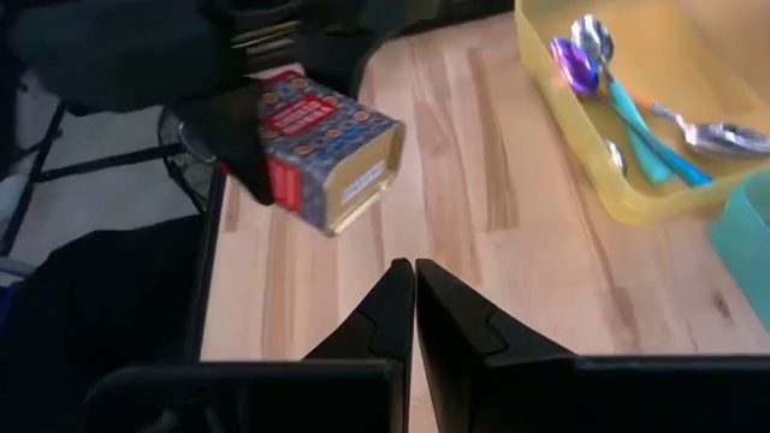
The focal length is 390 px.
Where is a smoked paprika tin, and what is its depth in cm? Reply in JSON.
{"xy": [332, 142], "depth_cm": 18.9}
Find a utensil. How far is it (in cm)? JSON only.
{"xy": [592, 37], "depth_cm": 39.7}
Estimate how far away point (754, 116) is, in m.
0.346
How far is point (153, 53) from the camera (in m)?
0.117
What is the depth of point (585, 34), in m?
0.399
